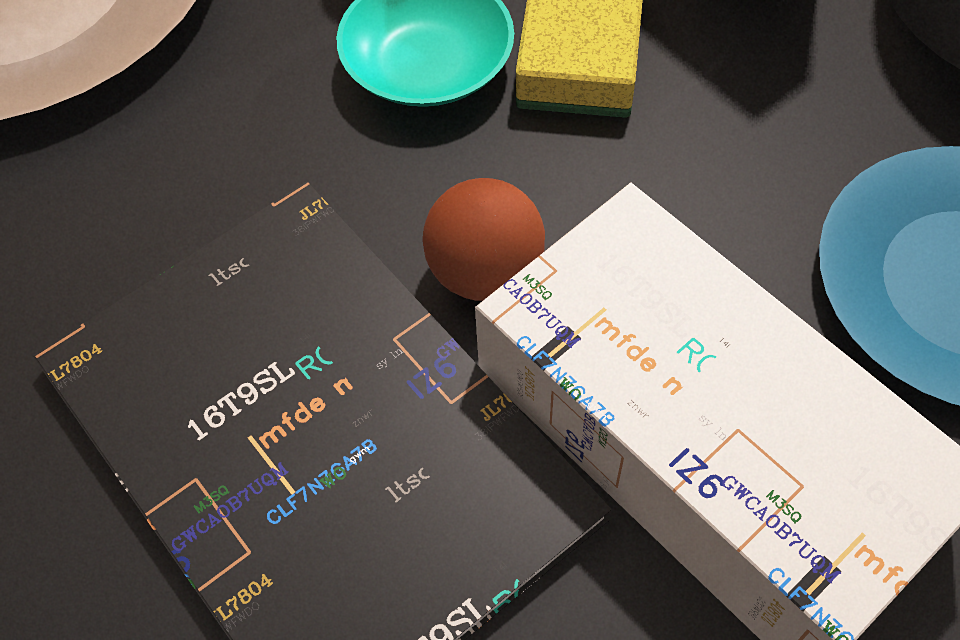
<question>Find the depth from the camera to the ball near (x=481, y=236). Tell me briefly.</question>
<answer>Estimated at 49.0 cm.</answer>
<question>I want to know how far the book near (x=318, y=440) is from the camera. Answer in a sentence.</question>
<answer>The depth is 48.6 cm.</answer>
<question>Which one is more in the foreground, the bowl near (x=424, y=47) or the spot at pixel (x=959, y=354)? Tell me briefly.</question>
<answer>Looks like the spot at pixel (x=959, y=354).</answer>
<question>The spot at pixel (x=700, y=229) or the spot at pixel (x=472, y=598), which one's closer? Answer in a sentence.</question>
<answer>It's the spot at pixel (x=472, y=598).</answer>
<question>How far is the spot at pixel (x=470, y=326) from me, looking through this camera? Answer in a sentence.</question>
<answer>That's 52.8 cm.</answer>
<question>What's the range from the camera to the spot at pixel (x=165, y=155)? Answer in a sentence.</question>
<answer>The camera is 58.5 cm from the spot at pixel (x=165, y=155).</answer>
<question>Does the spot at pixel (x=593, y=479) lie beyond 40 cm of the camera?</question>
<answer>Yes</answer>
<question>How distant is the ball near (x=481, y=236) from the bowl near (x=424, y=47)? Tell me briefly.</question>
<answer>Roughly 16.9 cm in a straight line.</answer>
